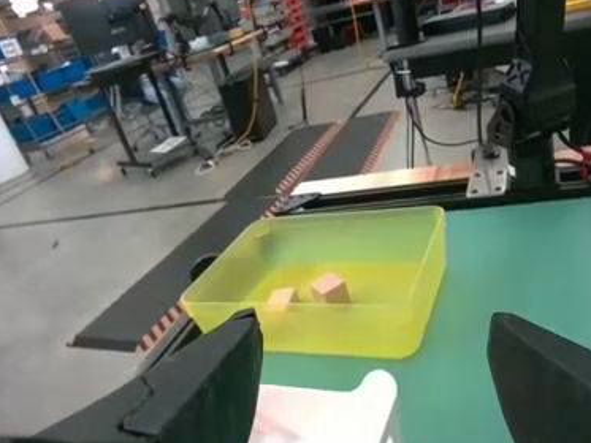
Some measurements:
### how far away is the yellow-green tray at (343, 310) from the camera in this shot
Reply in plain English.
It's about 0.46 metres away.

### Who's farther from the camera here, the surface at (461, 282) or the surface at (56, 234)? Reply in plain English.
The surface at (56, 234), it's more distant.

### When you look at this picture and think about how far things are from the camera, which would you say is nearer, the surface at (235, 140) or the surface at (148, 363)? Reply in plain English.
Pretty sure it's the surface at (148, 363).

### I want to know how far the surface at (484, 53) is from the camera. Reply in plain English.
I'd say 0.98 metres.

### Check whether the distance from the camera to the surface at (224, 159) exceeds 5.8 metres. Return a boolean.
False

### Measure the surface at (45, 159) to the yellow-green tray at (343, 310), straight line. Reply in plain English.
Somewhere around 6.20 metres.

